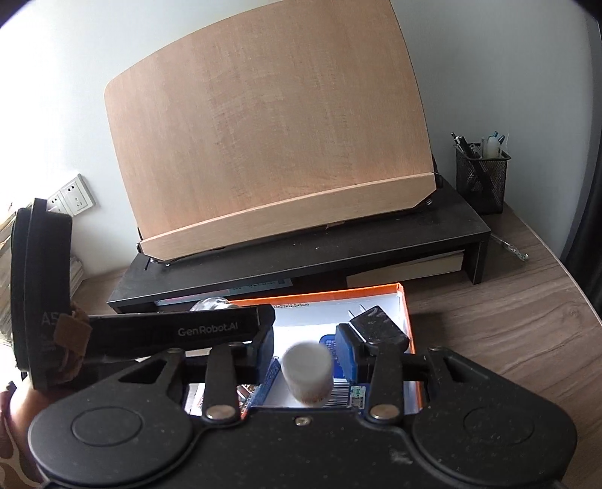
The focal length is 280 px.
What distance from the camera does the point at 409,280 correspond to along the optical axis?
322 millimetres

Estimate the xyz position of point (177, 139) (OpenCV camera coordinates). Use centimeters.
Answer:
(-15.1, -14.9, 29.0)

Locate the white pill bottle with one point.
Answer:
(307,372)

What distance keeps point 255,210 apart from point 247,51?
0.617 ft

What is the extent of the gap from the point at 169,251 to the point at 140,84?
9.10 inches

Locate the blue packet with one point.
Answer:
[330,344]

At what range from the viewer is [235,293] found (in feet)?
1.062

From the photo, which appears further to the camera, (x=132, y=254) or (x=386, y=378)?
(x=132, y=254)

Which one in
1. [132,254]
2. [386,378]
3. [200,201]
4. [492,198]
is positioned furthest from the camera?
[132,254]

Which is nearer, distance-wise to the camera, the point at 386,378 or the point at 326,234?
the point at 386,378

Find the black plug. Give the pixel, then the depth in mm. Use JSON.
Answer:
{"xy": [376, 324], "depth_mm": 222}

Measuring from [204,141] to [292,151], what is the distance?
105mm

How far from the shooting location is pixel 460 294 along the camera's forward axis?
28.3 centimetres

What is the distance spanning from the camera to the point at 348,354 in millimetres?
101

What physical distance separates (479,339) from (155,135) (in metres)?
0.435

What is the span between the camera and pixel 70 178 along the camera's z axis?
42.9 centimetres

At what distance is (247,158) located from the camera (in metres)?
0.295

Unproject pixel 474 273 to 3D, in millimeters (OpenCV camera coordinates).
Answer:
(197, 12, 278)

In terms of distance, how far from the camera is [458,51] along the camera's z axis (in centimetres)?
28.8

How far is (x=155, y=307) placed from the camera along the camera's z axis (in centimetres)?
40.7
